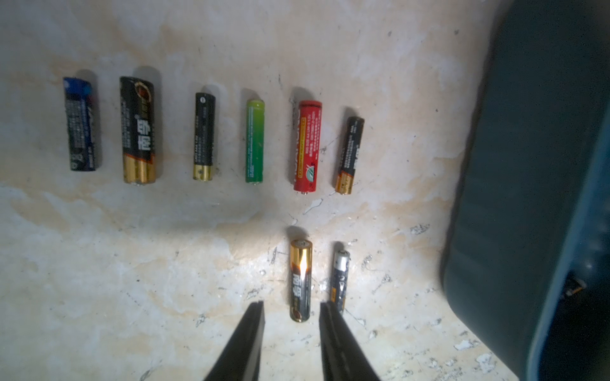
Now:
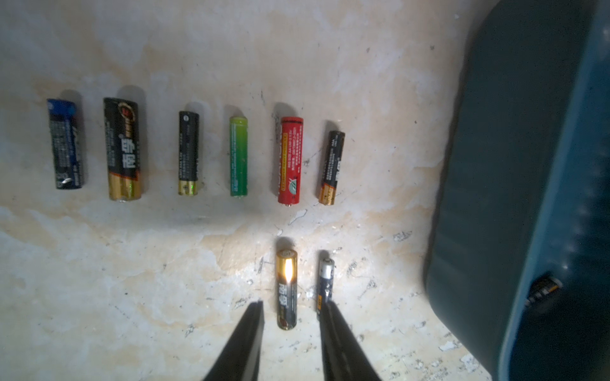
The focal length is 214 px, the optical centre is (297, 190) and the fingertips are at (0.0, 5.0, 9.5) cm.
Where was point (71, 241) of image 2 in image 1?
[84, 225]
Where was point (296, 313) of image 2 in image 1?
[310, 306]
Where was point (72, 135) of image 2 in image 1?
[87, 116]
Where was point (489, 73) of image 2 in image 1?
[519, 57]
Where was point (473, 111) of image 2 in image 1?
[500, 98]
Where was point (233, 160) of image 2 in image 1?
[249, 145]
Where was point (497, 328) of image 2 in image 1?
[525, 327]
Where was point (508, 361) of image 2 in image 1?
[537, 361]
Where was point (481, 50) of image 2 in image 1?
[510, 34]
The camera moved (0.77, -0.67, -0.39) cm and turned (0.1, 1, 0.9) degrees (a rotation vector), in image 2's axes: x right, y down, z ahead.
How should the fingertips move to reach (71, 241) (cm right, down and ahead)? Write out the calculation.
Match in image 1: (84, 225)
Lens distortion: small, but non-square pixels can throw off triangulation
Estimated depth ≈ 12.3 cm
Right of the camera ≈ -13.1 cm
Down from the camera ≈ 2.7 cm
Offset = (right, down, depth) − fingertips = (-13.1, 2.7, 12.3) − (0.0, 5.0, 9.5) = (-13.1, -2.3, 2.8) cm
Would closing now pinch that exact spot? no
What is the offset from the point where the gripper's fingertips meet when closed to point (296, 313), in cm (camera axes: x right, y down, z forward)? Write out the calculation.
Match in image 1: (310, 306)
Lens distortion: small
With the camera's turn undone = (310, 306) rotated by (-0.1, -1, -0.9) degrees = (308, 306)
Disparity in x = 308 − 296 = 12 px
Pixels from centre = 308 − 297 = 11 px
Depth = (focal length × move right − pixels from centre × move ahead) ÷ disparity = (214 × 0.77 − 11 × (-0.39)) ÷ 12 = (164.78 − (-4.29)) ÷ 12 = 169.07 ÷ 12 = 14.1 cm
Right of the camera ≈ 0.0 cm
Down from the camera ≈ 7.6 cm
Offset = (right, down, depth) − fingertips = (0.0, 7.6, 14.1) − (0.0, 5.0, 9.5) = (0.0, 2.6, 4.6) cm
Would closing now pinch that exact spot? no
